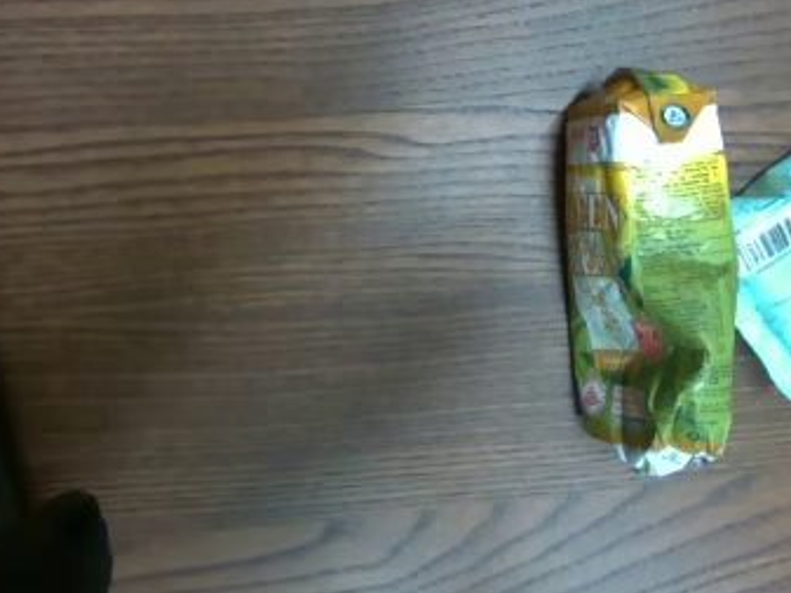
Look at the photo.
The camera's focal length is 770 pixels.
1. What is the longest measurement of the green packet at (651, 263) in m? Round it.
0.14 m
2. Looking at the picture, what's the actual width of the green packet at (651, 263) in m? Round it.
0.06 m
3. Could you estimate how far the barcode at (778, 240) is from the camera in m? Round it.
0.29 m
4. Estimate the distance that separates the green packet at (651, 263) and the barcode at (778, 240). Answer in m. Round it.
0.07 m
